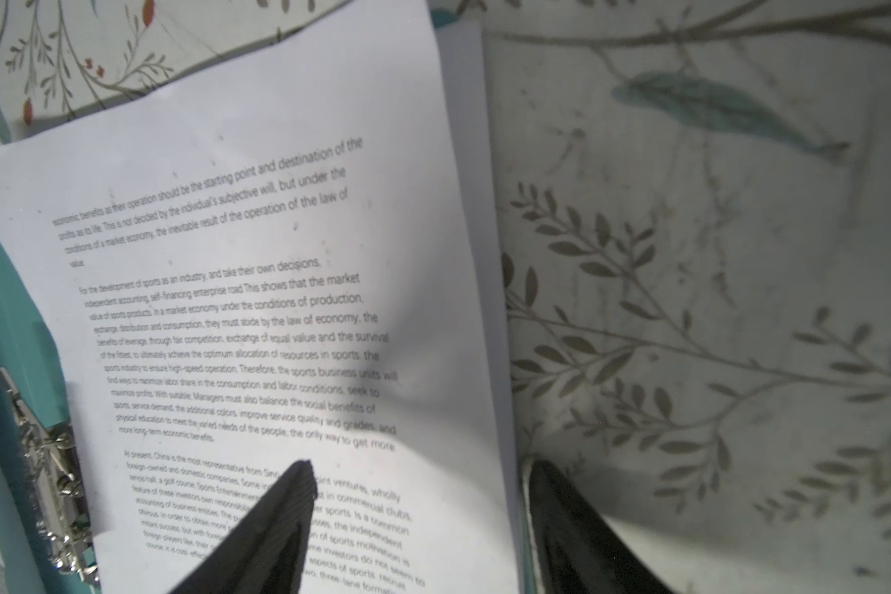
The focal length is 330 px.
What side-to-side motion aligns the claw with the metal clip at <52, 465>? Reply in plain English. Compared with the fingertips, the metal clip at <52, 465> sits off to the side by 18 cm to the left.
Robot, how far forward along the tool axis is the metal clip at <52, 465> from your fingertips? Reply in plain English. Counting only the direction the gripper points, the metal clip at <52, 465> is ahead of the jaw tips by 5 cm.
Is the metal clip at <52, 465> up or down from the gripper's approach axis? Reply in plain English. In the gripper's own frame, pointing straight at the metal clip at <52, 465> requires the gripper to move down.
